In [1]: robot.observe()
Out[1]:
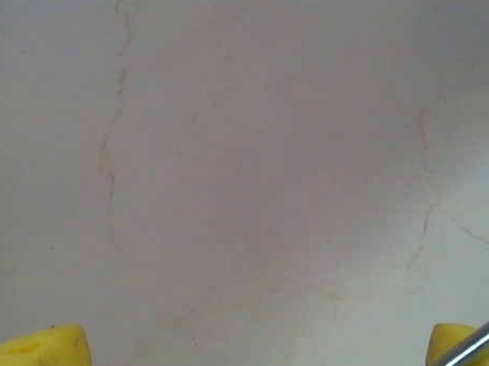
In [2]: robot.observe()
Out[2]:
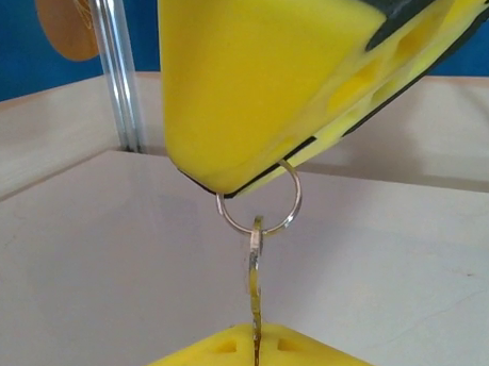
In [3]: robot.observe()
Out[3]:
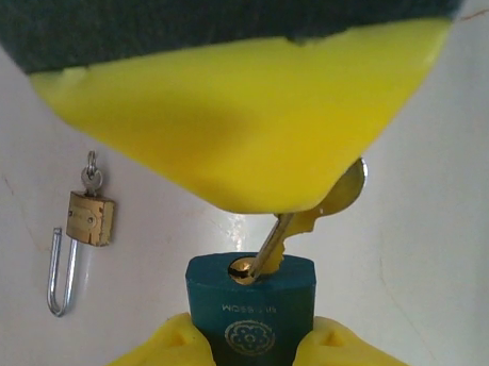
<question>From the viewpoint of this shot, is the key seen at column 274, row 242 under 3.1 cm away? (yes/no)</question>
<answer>no</answer>
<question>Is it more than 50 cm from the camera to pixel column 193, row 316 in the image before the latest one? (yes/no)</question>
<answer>no</answer>
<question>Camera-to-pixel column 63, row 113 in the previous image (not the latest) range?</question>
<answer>Estimated at 69.6 cm.</answer>
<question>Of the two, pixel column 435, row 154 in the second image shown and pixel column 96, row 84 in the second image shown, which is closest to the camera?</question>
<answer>The nearer one is pixel column 435, row 154 in the second image shown.</answer>
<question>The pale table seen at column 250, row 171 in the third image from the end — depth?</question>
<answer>Roughly 21.1 cm from the viewpoint.</answer>
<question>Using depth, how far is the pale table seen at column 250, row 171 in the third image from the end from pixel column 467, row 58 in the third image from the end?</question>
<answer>roughly 14.7 cm</answer>
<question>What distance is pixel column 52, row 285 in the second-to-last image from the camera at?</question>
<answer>That's 40.0 cm.</answer>
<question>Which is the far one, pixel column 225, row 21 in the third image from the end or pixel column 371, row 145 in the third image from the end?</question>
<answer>Probably pixel column 225, row 21 in the third image from the end.</answer>
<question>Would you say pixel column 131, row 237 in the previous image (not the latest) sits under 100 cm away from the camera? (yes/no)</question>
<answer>yes</answer>
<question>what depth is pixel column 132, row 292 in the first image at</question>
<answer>18.6 cm from the camera.</answer>
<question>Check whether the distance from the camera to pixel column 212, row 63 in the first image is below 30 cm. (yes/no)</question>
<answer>yes</answer>
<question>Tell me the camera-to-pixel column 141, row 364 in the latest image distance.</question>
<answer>7.3 cm, roughly.</answer>
